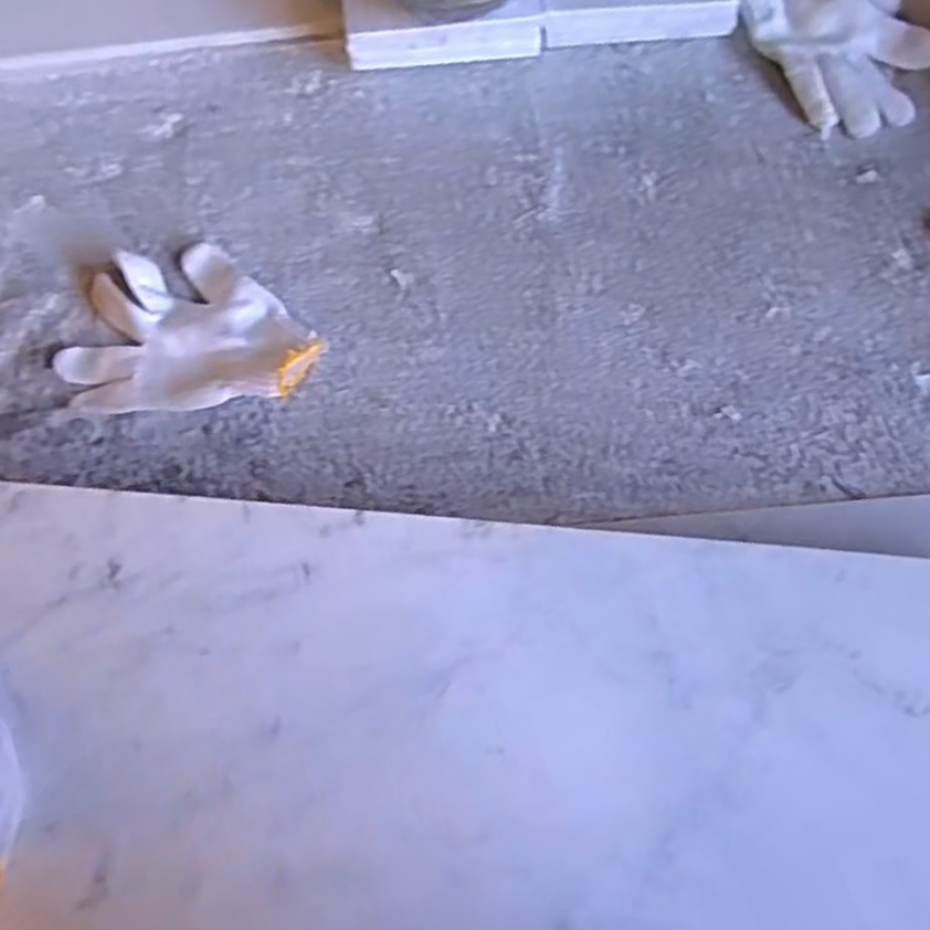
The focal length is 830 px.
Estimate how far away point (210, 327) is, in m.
0.596
